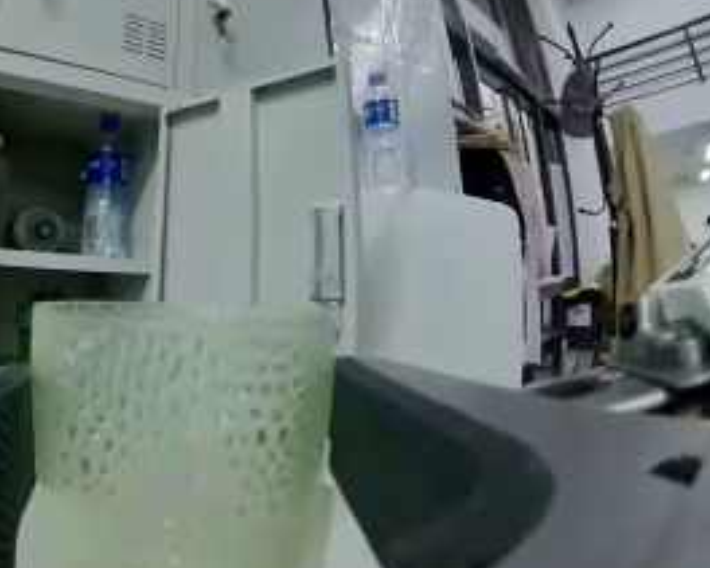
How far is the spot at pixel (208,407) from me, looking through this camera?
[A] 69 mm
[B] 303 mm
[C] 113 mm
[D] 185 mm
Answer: A
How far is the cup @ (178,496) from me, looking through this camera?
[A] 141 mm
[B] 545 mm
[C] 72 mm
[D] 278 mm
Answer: C
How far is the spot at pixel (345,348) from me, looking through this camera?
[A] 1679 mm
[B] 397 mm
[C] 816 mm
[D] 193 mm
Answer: B
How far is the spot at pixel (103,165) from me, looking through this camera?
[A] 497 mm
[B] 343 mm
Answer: A
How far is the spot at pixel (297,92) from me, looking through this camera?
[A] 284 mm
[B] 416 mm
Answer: B
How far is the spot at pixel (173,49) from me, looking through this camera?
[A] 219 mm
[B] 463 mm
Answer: B
